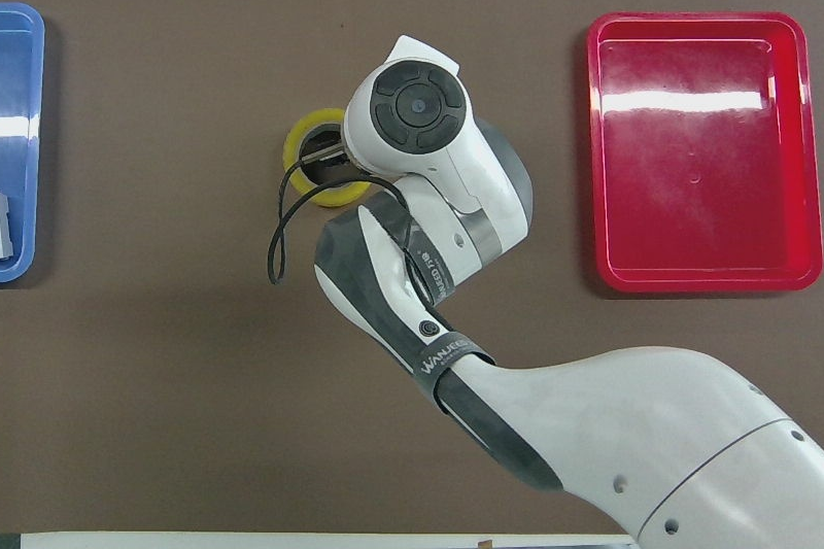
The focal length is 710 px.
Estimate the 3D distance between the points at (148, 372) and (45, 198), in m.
0.241
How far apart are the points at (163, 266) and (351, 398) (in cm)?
27.3
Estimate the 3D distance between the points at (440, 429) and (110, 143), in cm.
52.2
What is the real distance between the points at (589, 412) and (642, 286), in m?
0.469
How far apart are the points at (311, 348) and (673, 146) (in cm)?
49.8
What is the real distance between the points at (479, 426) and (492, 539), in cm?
47.0
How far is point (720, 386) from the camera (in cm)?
38.3
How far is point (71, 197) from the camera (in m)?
0.851
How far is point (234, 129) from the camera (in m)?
0.866
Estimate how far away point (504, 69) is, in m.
0.873
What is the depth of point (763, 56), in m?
0.866
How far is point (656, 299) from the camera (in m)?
0.836
